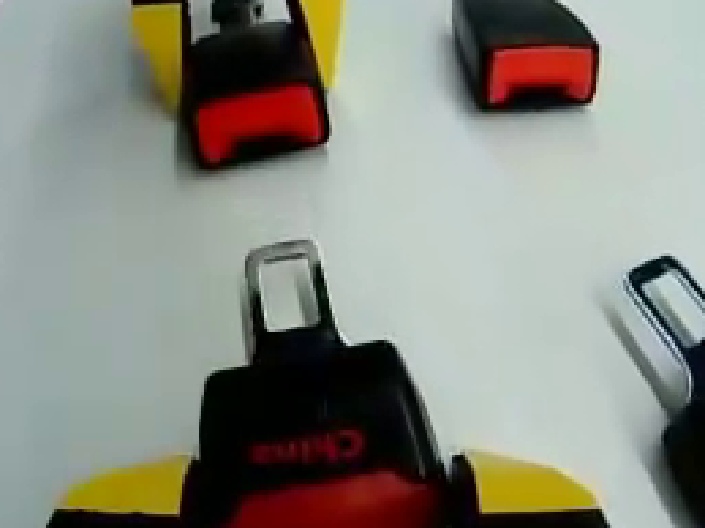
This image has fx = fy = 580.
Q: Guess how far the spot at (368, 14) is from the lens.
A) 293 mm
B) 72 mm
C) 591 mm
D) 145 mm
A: A)
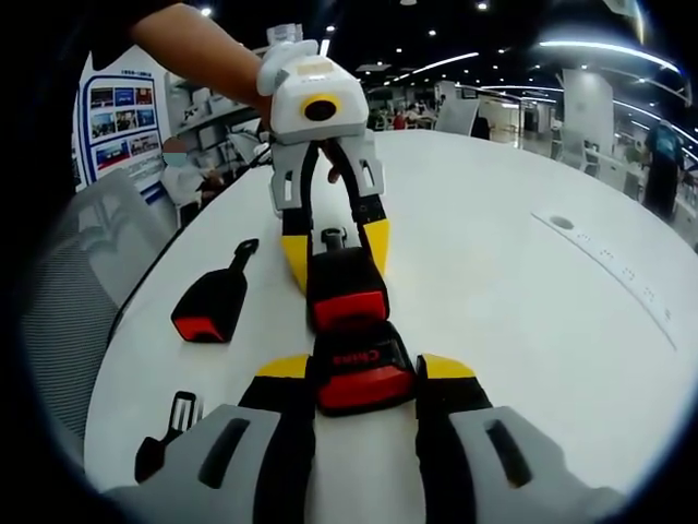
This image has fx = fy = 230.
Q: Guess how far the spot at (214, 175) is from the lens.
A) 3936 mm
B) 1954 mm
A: B)
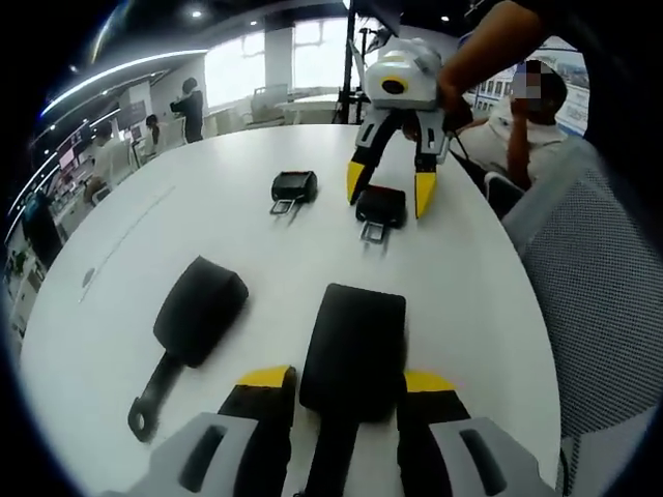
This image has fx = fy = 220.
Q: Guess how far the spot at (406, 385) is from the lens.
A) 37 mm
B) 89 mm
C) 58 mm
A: B)
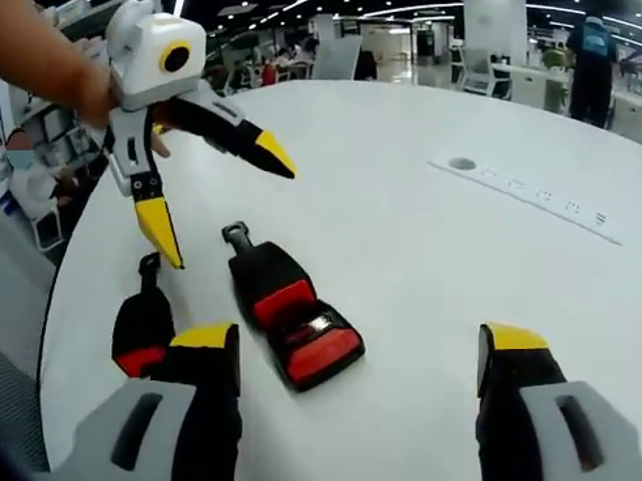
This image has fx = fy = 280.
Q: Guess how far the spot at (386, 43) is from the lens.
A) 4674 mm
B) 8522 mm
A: A)
